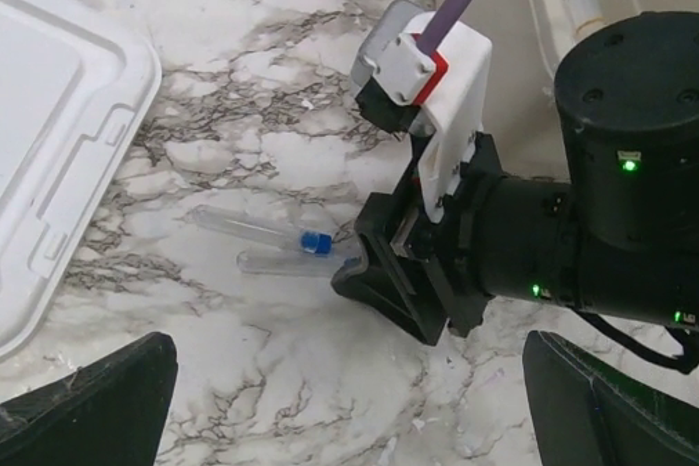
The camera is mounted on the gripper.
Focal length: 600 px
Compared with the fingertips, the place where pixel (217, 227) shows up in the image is higher.
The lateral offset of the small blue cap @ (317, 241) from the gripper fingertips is 1.2 inches to the left.
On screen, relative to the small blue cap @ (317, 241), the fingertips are lower.
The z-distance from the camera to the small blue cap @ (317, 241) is 14.5 inches.
